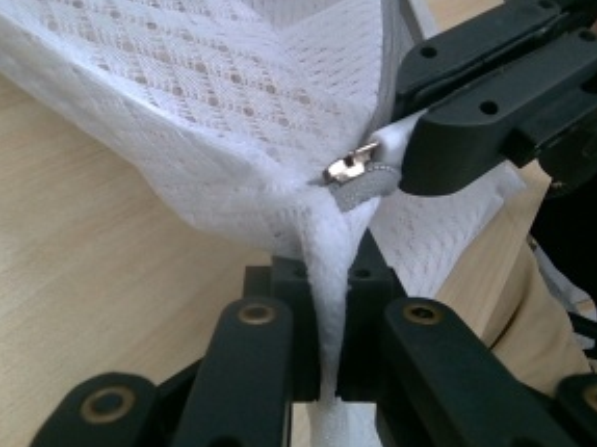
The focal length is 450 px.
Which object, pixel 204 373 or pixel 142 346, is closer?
pixel 204 373

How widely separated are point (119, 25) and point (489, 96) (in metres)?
0.12

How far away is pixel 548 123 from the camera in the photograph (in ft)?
0.27

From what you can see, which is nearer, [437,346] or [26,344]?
[437,346]

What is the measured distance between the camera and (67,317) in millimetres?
123

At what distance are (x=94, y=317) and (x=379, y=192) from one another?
9.3 cm

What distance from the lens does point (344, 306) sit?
0.263ft

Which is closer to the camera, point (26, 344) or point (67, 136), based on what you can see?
point (26, 344)

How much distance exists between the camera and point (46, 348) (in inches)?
4.64

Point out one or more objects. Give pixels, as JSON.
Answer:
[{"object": "white mesh bag", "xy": [173, 90]}]

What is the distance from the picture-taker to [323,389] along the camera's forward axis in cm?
8.5

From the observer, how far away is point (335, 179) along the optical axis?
0.262ft

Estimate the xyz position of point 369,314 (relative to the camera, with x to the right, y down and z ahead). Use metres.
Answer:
(0.012, 0.016, 0.080)

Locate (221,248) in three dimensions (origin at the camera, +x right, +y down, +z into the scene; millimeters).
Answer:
(-28, 9, 161)

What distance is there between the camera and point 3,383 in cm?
10.9

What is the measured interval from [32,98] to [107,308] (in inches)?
2.80

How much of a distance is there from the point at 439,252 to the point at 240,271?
106 millimetres

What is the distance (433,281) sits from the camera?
0.22 metres
